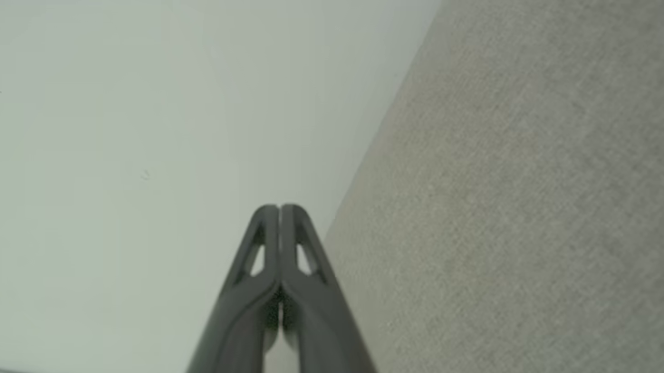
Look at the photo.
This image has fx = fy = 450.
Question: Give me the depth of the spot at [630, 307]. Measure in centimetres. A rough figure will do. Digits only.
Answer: 17

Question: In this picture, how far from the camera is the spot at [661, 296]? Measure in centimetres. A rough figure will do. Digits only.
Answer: 16

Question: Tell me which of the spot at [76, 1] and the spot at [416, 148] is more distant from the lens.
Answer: spot at [76, 1]

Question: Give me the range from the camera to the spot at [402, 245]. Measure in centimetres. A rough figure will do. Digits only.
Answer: 32

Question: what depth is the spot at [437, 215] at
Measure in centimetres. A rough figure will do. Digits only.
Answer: 29

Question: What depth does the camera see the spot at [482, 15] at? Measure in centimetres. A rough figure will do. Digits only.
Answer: 31

